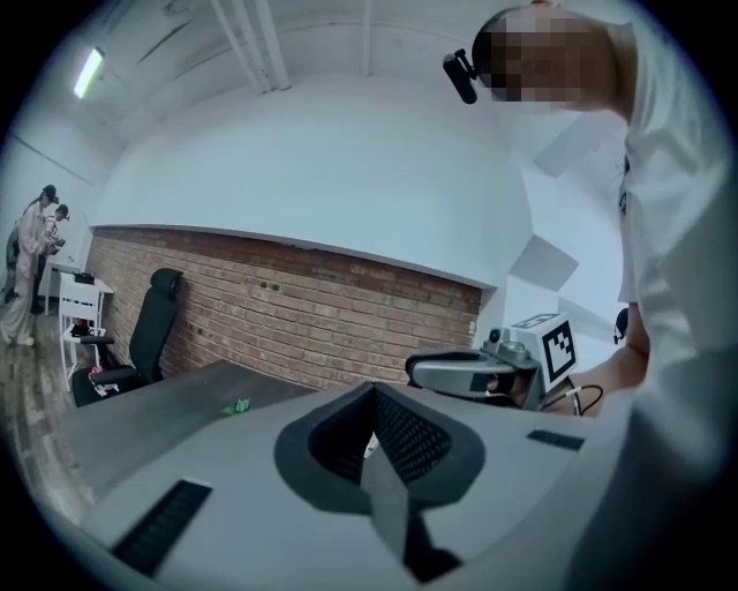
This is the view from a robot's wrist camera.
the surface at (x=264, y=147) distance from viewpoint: 30 in
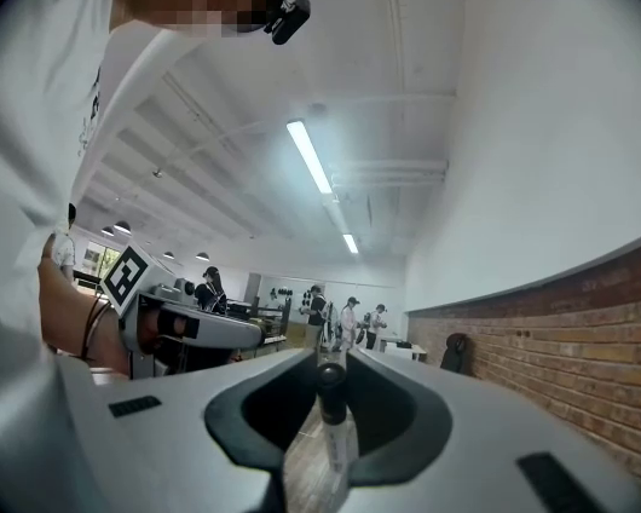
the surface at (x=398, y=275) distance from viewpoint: 189 in
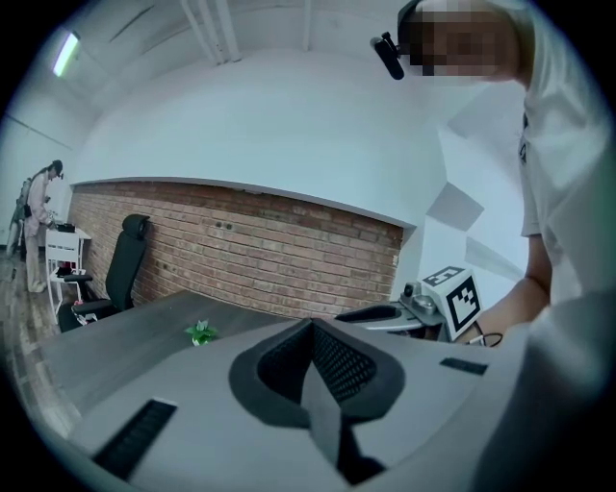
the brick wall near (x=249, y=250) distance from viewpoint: 32 in
